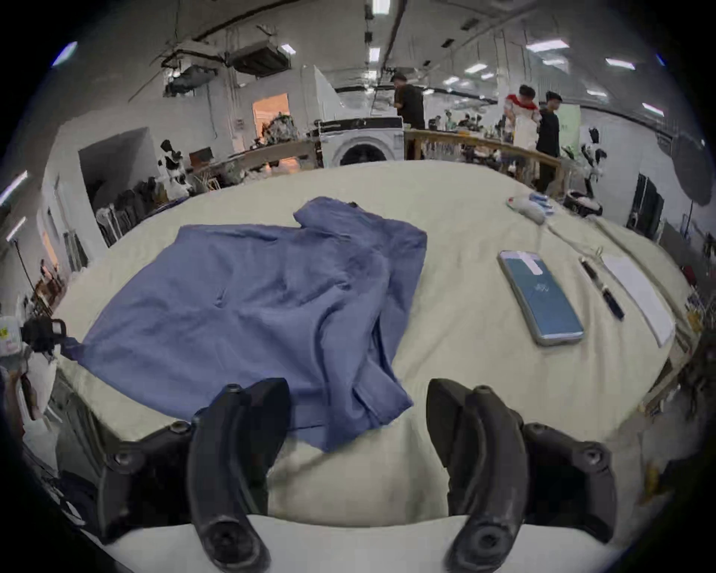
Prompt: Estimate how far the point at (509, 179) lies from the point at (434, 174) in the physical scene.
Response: ~386 mm

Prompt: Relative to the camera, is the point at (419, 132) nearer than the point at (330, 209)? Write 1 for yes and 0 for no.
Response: 0

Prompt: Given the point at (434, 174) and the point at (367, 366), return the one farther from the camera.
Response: the point at (434, 174)

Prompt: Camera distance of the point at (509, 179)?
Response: ~694 mm

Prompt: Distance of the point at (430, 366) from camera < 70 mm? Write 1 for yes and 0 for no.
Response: 0

